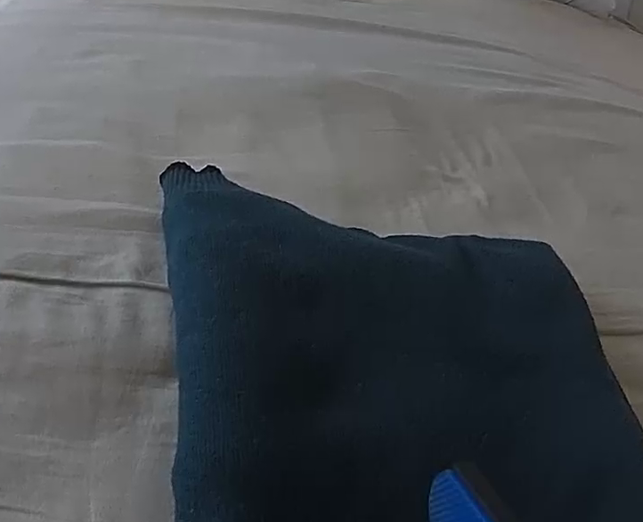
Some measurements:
Where along the depth axis is the dark green knit garment at (381, 429), counting from the camera? Reply in plain English.
21 cm or so.
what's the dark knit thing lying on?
it's lying on a beige, wrinkled sheet.
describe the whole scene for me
a dark blue-green piece of knitwear is spread out on a beige, slightly wrinkled sheet, with a ribbed edge at its upper left corner. a blue ridged tip with a dark part beside it, likely the gripper's, pokes in at the bottom. the rest of the view is mostly plain beige fabric.
Next: the spot at pixel (321, 126) or the beige bed at (25, 135), which is closer to the camera? Reply in plain English.
The beige bed at (25, 135).
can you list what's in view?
a dark teal knit garment, a beige sheet, and a blue and black gripper tip at the bottom edge.
